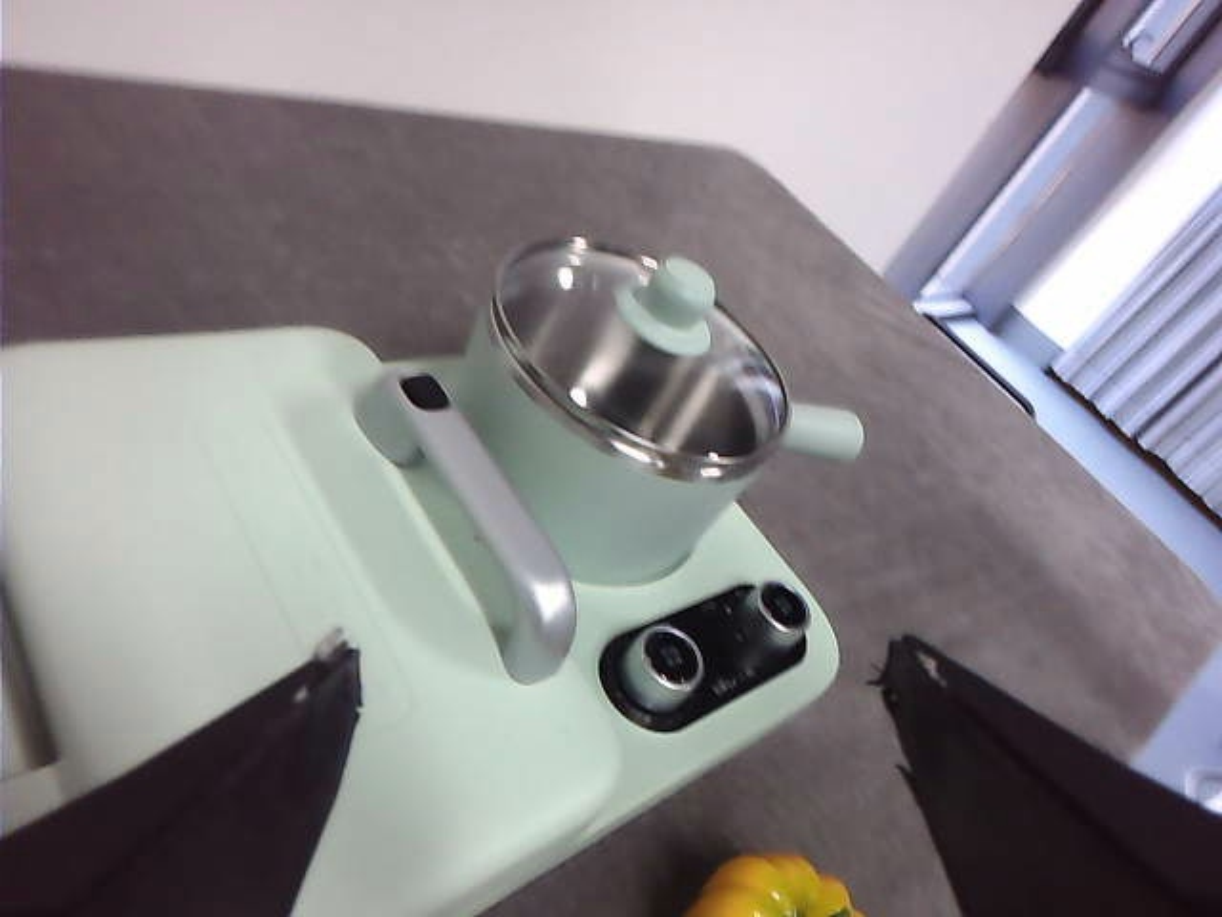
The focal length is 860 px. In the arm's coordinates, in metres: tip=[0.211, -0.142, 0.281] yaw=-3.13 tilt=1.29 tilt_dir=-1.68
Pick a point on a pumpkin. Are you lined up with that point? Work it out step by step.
Pumpkin: at (774, 883)
Where the gripper would land if lowered straight down: below the picture
Offset right in the picture ≈ 0.154 m
Offset up in the picture ≈ 0.097 m
Picture right, in the arm's axes = (cos(yaw), sin(yaw)) = (cos(-3.13), sin(-3.13)) = (-1.000, -0.012)
Picture up, in the arm's axes = (-sin(yaw), cos(yaw)) = (0.012, -1.000)
Move = offset right × picture right + offset up × picture up = 0.154 × (-1.000, -0.012) + 0.097 × (0.012, -1.000) = (-0.153, -0.099) m
New position = tip + move = (0.211, -0.142) + (-0.153, -0.099) = (0.058, -0.241) m
Distance to move = √((-0.153)² + (-0.099)²) = 0.182 m
Lined up (within 0.02 m)? 0.182 ≥ 0.02, so no
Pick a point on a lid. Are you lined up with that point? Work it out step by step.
Lid: at (617, 339)
Where the gripper would land if lowered straight down: below the picture
Offset right in the picture ≈ 0.034 m
Offset up in the picture ≈ 0.265 m
Picture right, in the arm's axes = (cos(yaw), sin(yaw)) = (cos(-3.13), sin(-3.13)) = (-1.000, -0.012)
Picture up, in the arm's axes = (-sin(yaw), cos(yaw)) = (0.012, -1.000)
Move = offset right × picture right + offset up × picture up = 0.034 × (-1.000, -0.012) + 0.265 × (0.012, -1.000) = (-0.031, -0.265) m
New position = tip + move = (0.211, -0.142) + (-0.031, -0.265) = (0.180, -0.407) m
Distance to move = √((-0.031)² + (-0.265)²) = 0.267 m
Lined up (within 0.02 m)? 0.267 ≥ 0.02, so no
